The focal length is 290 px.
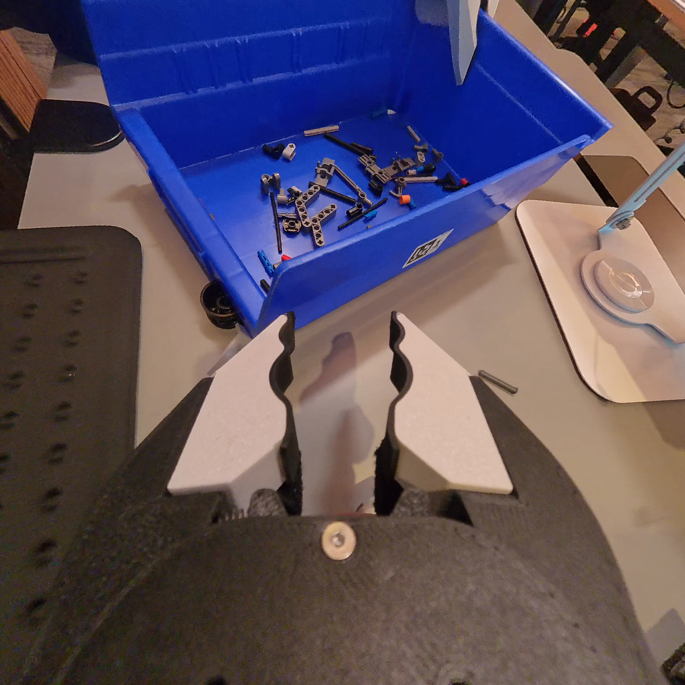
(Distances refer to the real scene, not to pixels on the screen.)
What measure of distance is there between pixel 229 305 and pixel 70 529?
0.144 meters

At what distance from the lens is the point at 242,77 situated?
0.233 m

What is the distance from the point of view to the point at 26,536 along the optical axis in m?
0.133

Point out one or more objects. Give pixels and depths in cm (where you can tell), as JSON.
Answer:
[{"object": "small black wheel", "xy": [218, 305], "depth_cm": 20.4}, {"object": "blue plastic bin", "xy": [352, 259], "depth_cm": 15.7}, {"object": "dark pin", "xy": [497, 381]}, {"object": "black perforated mat", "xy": [63, 333], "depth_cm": 17.0}, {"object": "pale table", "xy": [463, 333], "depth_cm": 24.3}]

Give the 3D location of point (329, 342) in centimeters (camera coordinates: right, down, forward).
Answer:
(-1.0, 0.0, 21.9)

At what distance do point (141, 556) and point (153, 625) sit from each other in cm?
1.3

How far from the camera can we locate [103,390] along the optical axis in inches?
6.48

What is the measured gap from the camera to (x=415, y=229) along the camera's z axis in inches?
6.65

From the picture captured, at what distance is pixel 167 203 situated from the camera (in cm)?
20.7

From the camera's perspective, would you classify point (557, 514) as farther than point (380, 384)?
No

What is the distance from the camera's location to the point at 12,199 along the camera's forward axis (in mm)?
310

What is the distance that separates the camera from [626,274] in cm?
28.7

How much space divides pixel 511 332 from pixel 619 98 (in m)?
2.579

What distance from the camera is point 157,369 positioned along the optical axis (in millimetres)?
191

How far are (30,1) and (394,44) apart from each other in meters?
0.332

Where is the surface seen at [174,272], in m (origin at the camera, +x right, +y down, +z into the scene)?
(-0.128, -0.054, 0.220)

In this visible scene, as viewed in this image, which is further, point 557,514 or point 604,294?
point 604,294

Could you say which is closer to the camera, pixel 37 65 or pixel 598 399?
pixel 598 399
